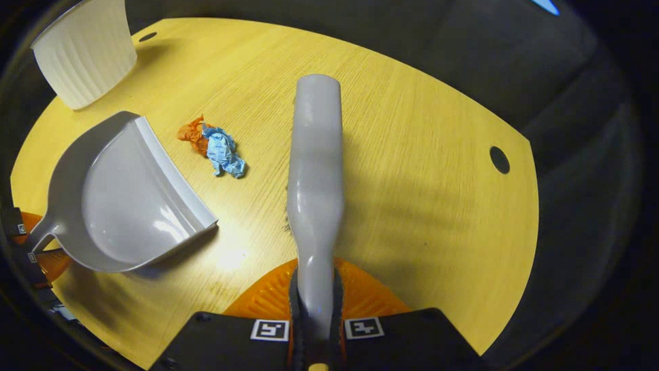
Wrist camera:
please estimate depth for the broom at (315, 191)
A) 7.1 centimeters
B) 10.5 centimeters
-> B)
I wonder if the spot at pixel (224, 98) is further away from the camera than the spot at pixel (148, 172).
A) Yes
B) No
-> A)
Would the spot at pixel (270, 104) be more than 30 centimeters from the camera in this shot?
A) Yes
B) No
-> B)
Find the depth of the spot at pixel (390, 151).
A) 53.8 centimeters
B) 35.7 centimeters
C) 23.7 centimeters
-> C)
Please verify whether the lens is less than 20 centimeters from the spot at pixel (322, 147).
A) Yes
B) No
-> A)
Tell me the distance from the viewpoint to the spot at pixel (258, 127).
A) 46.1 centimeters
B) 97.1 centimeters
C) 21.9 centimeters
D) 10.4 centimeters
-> C)
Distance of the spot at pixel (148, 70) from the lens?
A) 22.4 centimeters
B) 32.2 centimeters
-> A)
